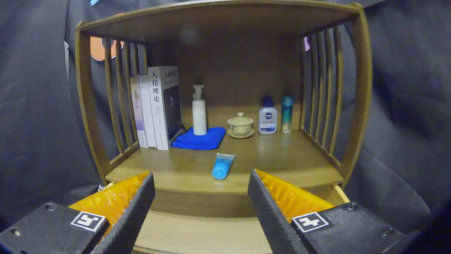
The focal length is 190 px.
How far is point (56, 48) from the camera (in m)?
0.83
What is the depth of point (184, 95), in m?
0.62
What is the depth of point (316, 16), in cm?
30.7
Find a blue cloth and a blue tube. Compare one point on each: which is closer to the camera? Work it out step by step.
Blue cloth: at (207, 142), depth ≈ 52.0 cm
Blue tube: at (222, 164), depth ≈ 38.1 cm
Depths: 38.1 < 52.0
Answer: blue tube
